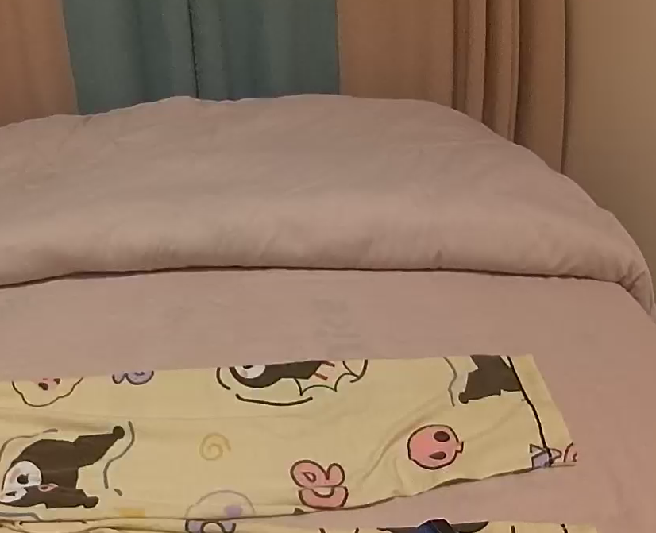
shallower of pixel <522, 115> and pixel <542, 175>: Pixel <542, 175>.
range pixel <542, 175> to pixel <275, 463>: 0.737 m.
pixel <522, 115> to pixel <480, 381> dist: 1.186 m.
